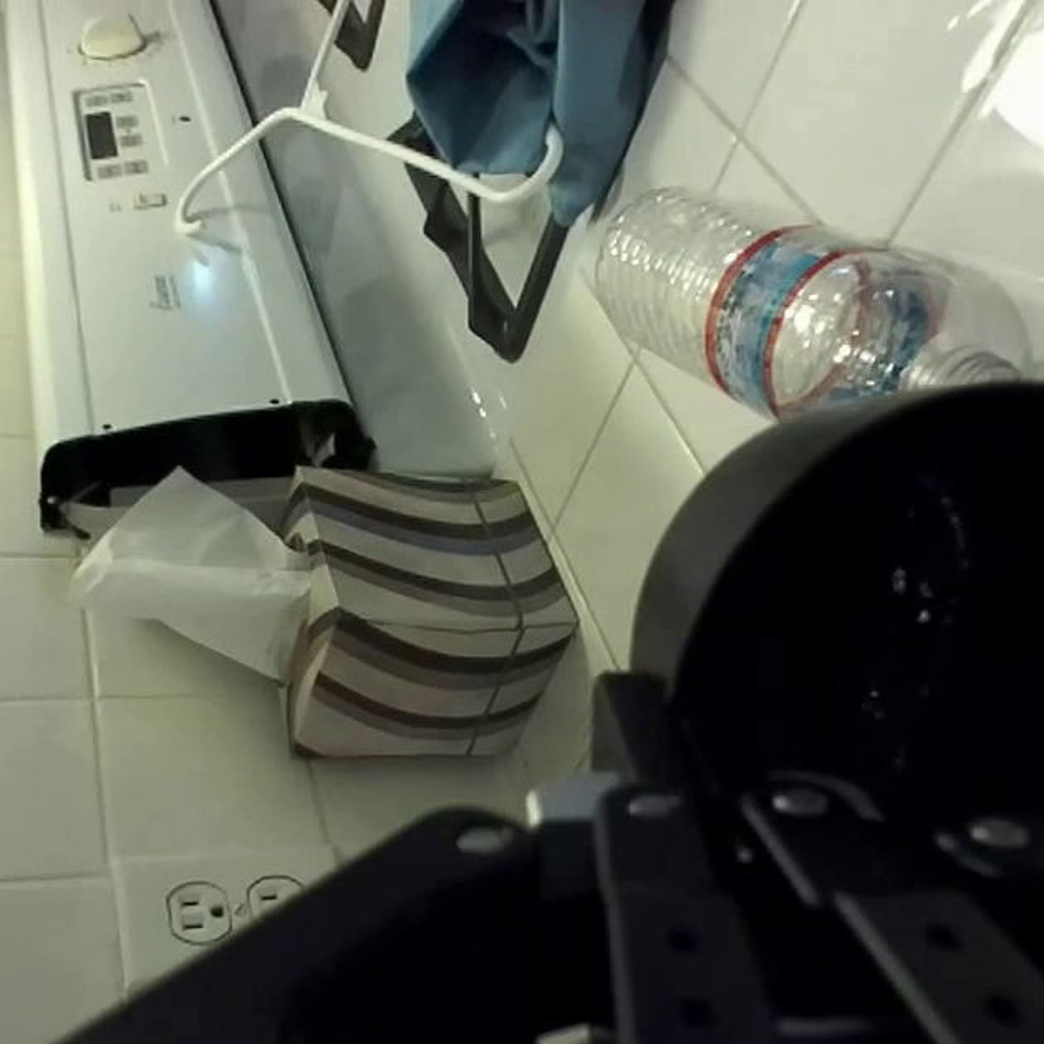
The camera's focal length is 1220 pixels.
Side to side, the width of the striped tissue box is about 5.3 inches.
